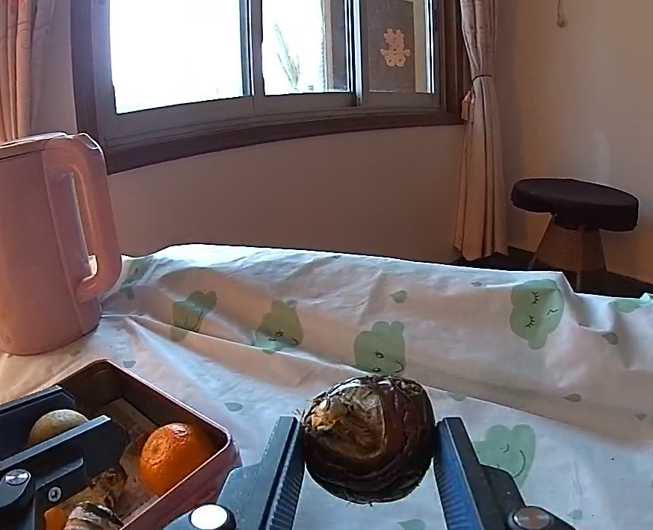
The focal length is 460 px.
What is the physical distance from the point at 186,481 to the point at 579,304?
30.2cm

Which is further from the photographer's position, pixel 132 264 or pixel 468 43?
pixel 468 43

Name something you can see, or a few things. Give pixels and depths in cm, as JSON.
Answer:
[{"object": "tin", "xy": [202, 423], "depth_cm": 24.0}, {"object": "dark brown rough-skinned fruit", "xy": [368, 446], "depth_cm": 10.5}]

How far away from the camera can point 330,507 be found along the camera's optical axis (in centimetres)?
22.7

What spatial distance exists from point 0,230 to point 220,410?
0.30 m

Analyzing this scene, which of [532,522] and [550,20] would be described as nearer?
[532,522]

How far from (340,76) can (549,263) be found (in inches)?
47.92

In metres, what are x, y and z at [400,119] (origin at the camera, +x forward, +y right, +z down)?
(1.883, 0.305, -0.631)

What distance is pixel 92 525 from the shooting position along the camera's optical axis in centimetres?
17.8

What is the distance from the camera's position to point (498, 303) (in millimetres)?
334

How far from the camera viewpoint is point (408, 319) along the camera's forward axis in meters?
0.35

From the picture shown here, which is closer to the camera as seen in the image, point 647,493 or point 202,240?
point 647,493

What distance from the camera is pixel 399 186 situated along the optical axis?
196.6 cm

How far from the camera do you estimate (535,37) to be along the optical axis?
206.7cm

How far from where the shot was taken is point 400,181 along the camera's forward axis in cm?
196.5

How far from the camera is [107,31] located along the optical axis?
3.363 ft

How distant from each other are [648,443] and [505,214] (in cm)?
222.5

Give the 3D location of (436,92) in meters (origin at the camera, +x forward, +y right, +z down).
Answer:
(2.124, 0.529, -0.866)
